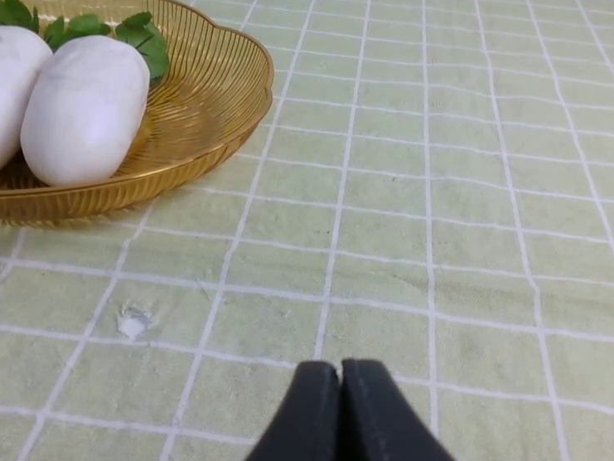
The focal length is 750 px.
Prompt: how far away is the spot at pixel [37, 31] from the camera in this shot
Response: ~479 mm

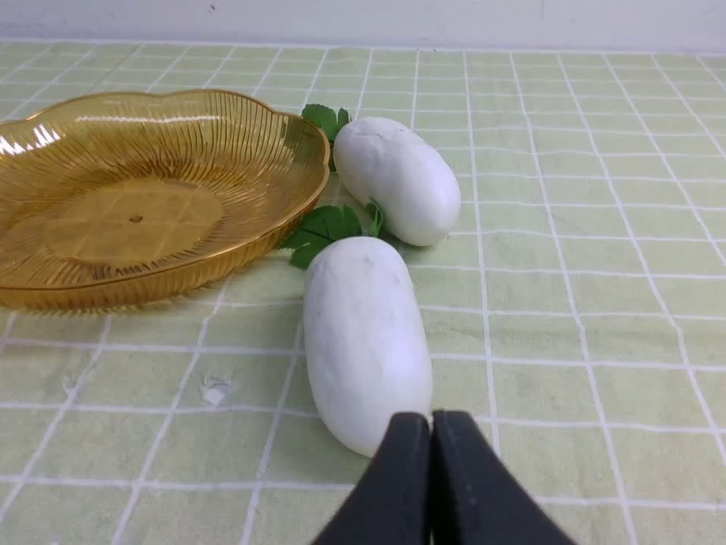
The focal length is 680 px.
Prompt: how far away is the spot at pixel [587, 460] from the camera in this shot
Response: ~281 mm

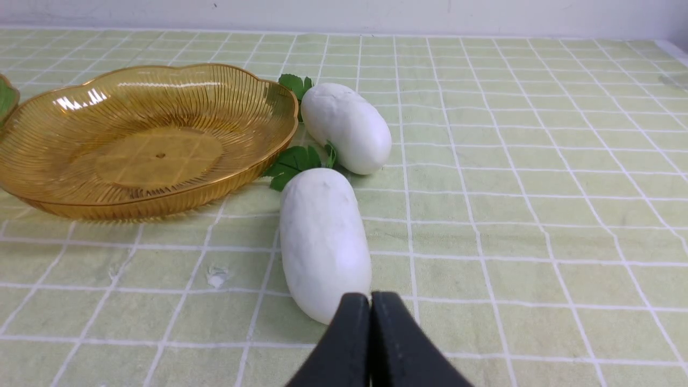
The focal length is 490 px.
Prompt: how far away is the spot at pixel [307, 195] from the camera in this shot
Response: ~308 mm

